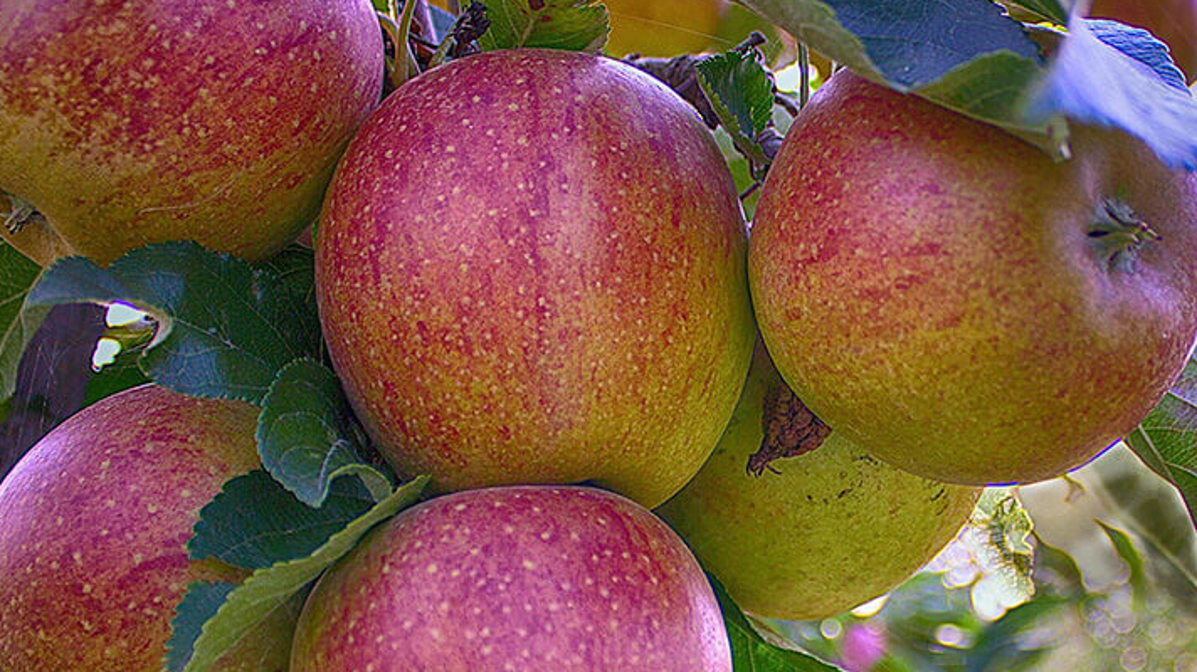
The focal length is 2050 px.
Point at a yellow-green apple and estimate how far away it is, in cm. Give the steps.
Location: (538, 276)
Opposite edges: (426, 74), (659, 503)
Size in the image = √((659 − 426)² + (503 − 74)²) = 488 px
Physical size ≈ 8.2 cm
Depth = focal length × physical size ÷ size in the image = 2050 × 8.2 ÷ 488 = 34.4 cm
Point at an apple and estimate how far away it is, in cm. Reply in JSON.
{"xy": [147, 71], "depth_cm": 33.7}
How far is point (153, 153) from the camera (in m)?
0.34
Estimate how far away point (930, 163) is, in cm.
32.7
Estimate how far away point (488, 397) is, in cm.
34.0
